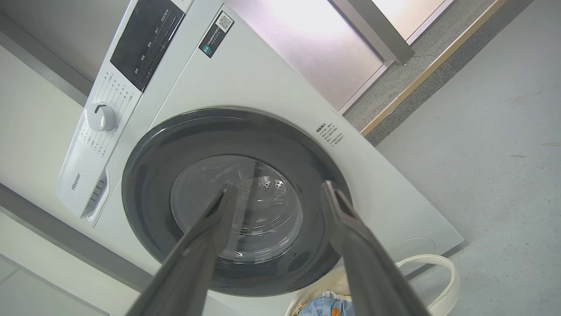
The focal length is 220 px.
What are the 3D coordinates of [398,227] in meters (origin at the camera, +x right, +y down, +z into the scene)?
(0.261, 0.152, 0.463)

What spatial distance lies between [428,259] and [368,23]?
1.061 m

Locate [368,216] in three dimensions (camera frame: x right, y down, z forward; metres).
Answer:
(0.192, 0.126, 0.454)

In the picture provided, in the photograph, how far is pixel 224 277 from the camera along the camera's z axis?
0.544m

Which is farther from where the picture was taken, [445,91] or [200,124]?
[445,91]

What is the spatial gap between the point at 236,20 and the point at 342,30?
3.258 ft

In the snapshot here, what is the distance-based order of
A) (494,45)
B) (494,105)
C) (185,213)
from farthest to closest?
(494,45)
(494,105)
(185,213)

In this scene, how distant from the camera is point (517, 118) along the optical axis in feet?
1.886

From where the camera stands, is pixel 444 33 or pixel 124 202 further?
pixel 444 33

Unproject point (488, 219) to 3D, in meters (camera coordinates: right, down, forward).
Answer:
(0.502, 0.148, 0.490)

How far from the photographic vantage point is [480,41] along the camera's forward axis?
2.767 ft

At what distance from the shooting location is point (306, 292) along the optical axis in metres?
0.546

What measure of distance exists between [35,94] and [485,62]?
186.8 cm

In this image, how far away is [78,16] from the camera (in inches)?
37.46

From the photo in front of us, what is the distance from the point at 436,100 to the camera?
884 millimetres

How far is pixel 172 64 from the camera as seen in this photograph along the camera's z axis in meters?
0.363

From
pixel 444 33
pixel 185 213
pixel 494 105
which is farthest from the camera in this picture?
pixel 444 33

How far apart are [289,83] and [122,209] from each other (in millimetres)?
462

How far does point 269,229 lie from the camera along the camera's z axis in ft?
1.789

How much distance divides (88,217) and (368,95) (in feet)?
4.025

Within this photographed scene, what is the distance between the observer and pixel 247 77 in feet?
1.166

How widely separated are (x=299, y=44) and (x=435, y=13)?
713mm

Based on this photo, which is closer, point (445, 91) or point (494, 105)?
point (494, 105)
